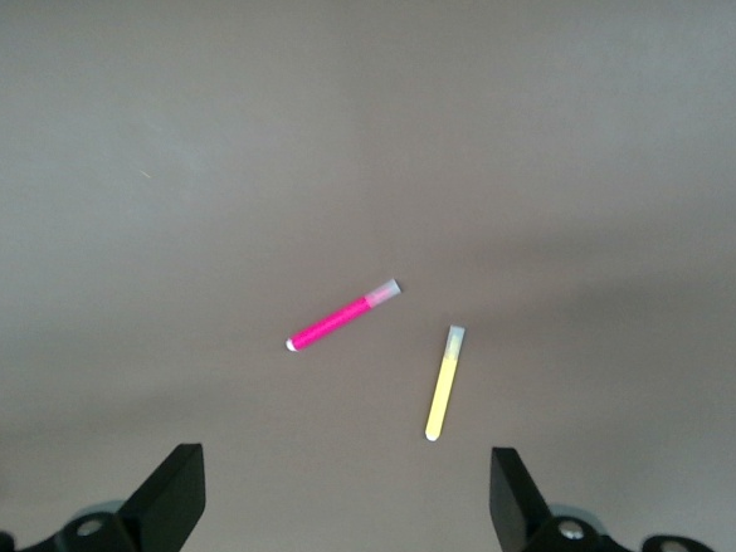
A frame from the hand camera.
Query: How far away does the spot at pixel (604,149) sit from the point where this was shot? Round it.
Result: It's about 0.48 m away.
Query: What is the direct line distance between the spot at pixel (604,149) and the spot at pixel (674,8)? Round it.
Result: Approximately 0.14 m.
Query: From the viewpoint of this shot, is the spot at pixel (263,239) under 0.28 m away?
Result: No.
